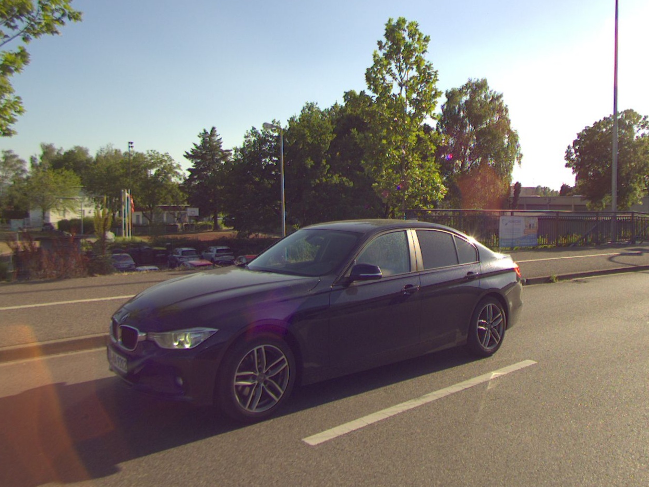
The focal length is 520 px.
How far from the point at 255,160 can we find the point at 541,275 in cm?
3573

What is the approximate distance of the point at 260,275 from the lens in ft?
14.8

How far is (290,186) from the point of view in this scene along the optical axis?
42337 mm

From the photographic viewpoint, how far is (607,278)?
11328 millimetres

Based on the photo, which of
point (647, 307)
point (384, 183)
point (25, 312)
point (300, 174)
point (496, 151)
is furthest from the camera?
point (496, 151)

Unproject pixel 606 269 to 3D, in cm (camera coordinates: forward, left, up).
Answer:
(1272, -703, -62)

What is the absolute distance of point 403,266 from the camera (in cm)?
496

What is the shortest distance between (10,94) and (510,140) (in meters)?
48.0

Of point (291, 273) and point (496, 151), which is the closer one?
point (291, 273)

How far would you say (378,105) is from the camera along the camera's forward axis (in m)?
14.7

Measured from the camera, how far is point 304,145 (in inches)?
1650

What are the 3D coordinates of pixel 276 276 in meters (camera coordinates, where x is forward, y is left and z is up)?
(4.40, 0.40, -0.27)

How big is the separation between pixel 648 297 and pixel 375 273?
6880 millimetres

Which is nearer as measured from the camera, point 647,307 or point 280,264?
point 280,264

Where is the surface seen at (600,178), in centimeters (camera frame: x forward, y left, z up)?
(6345, -3463, 789)

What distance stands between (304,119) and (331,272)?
1504 inches

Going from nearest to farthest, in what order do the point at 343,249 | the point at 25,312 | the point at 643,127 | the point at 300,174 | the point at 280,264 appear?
the point at 280,264 < the point at 343,249 < the point at 25,312 < the point at 300,174 < the point at 643,127

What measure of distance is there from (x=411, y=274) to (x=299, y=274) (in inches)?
42.9

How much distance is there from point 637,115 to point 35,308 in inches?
2695

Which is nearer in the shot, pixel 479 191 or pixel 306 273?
pixel 306 273

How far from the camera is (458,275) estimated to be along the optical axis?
518cm

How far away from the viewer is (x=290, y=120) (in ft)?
143

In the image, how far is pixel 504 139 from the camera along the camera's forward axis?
50172 mm
